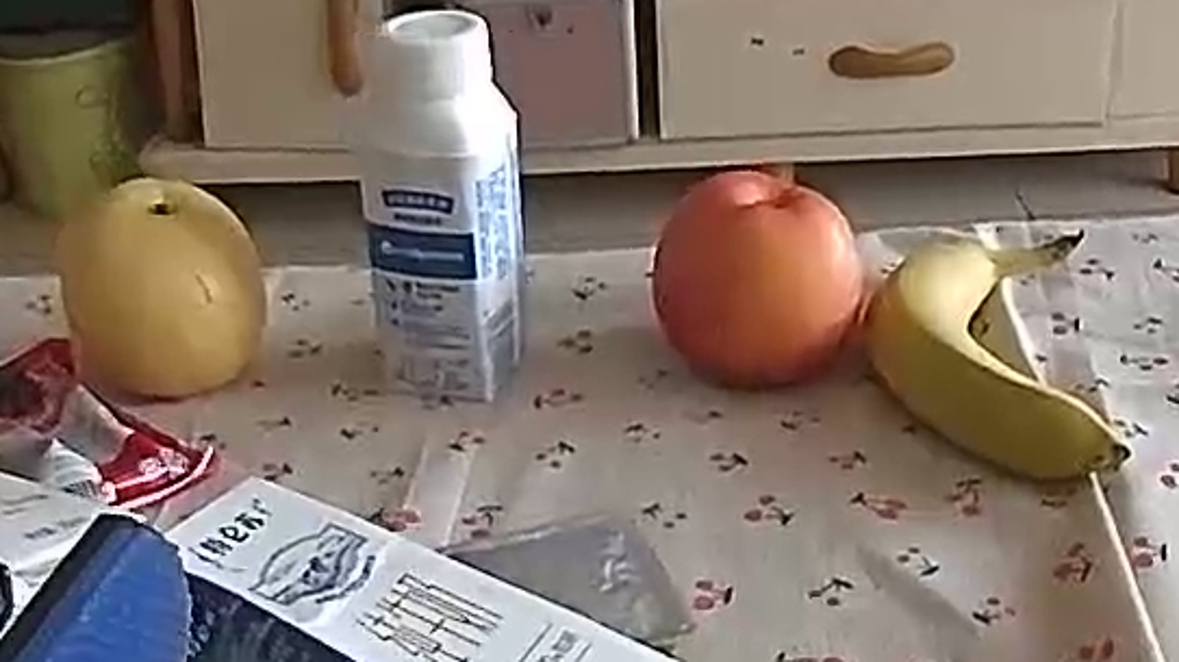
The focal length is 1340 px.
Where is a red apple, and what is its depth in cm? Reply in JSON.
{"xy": [752, 265], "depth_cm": 46.8}
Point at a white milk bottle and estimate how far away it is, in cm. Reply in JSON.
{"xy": [437, 129], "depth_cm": 44.2}
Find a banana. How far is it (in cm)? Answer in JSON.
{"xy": [932, 335], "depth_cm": 45.6}
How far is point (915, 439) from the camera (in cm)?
44.8
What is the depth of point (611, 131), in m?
1.550
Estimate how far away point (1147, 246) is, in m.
0.574
